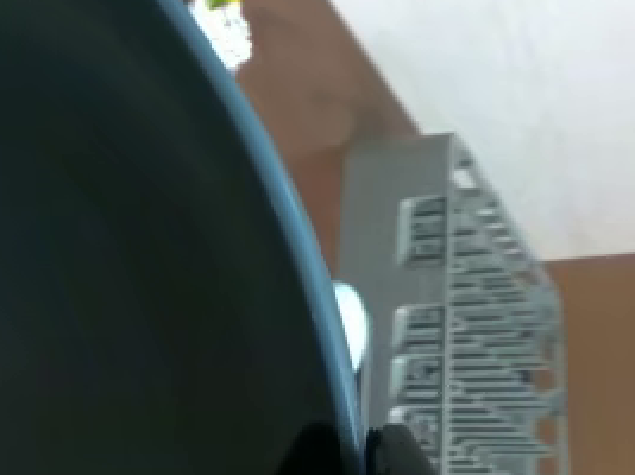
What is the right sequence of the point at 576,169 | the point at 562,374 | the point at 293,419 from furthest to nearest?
1. the point at 562,374
2. the point at 576,169
3. the point at 293,419

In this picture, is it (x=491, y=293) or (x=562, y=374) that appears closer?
(x=491, y=293)

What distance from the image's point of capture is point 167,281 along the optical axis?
4.90 inches

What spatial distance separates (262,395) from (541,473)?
3.259 feet

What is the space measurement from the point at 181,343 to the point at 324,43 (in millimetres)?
603

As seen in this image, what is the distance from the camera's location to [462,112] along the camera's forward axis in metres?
0.862

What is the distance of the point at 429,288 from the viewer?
63.0 centimetres

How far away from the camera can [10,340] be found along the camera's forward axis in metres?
0.139

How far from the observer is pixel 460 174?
0.803 m

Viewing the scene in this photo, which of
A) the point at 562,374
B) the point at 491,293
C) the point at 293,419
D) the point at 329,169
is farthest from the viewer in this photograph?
the point at 562,374

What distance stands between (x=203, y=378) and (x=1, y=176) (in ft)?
0.165

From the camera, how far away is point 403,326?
0.626m

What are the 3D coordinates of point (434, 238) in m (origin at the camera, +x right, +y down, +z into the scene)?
(0.098, 0.000, 0.644)

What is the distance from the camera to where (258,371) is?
116 mm

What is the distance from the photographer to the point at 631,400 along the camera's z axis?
1195 mm

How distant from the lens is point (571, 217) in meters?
1.113

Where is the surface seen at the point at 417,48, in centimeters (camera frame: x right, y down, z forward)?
(10.0, -18.9, 76.0)

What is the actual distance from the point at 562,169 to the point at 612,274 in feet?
1.285

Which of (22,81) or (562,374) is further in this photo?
(562,374)

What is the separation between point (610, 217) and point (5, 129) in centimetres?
108.7

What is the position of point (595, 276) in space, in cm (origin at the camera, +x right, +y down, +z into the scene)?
(46.9, 6.5, 129.0)

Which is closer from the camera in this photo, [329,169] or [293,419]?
[293,419]
